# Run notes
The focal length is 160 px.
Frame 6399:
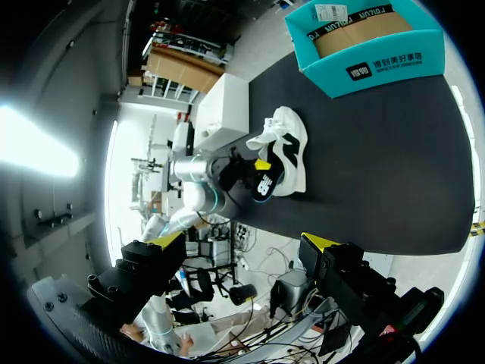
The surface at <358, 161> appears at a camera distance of 319 mm.
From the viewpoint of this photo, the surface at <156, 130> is 4403 mm away.
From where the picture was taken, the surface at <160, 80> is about 3650 mm away.
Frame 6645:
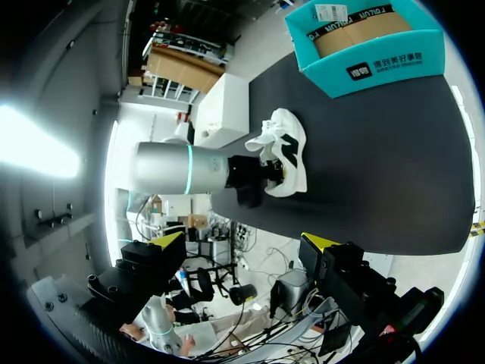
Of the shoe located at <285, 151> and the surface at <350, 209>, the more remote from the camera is the shoe located at <285, 151>.
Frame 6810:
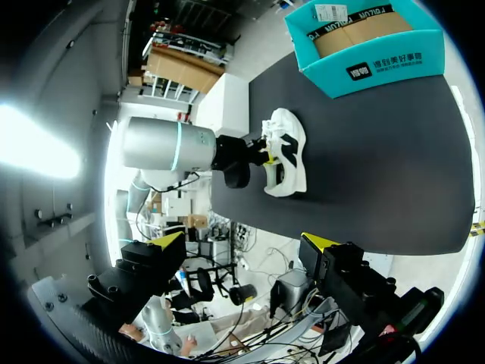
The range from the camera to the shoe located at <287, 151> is 427 mm.
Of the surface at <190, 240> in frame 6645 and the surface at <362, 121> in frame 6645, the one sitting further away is the surface at <190, 240> in frame 6645.
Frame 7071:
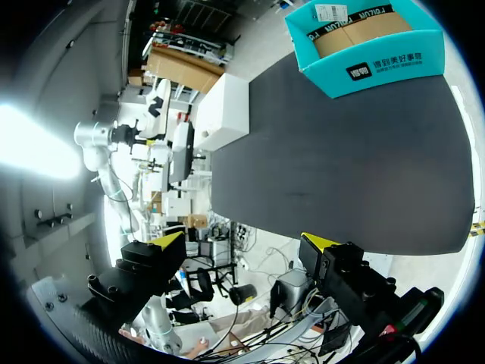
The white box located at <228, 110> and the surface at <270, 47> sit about 2071 mm from each other.
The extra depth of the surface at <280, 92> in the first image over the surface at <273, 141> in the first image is 112 mm.
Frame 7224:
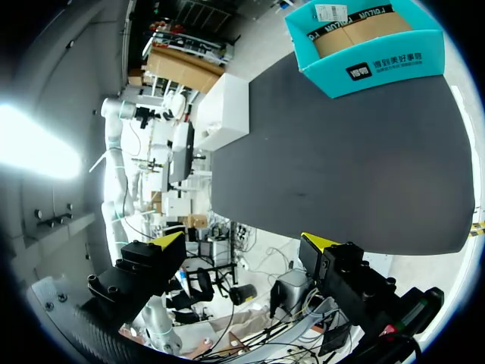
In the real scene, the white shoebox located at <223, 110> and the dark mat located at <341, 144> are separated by 478 mm, point to point.
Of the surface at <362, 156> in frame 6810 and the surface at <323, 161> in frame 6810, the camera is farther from the surface at <323, 161> in frame 6810.
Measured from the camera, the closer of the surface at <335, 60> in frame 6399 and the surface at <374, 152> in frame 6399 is the surface at <335, 60> in frame 6399.
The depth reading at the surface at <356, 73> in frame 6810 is 237 mm.
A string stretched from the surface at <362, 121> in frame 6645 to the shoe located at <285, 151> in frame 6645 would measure 231 mm.
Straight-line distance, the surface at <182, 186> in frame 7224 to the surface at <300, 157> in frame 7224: 4041 mm.
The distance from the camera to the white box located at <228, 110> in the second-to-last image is 645 mm.
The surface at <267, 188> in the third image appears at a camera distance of 446 mm.
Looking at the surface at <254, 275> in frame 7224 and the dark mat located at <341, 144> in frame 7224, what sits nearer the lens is the dark mat located at <341, 144> in frame 7224.
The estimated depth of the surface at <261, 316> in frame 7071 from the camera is 1236 mm.
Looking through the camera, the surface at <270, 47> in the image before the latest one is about 1792 mm away.
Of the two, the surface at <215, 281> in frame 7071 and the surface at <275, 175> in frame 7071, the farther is the surface at <215, 281> in frame 7071.
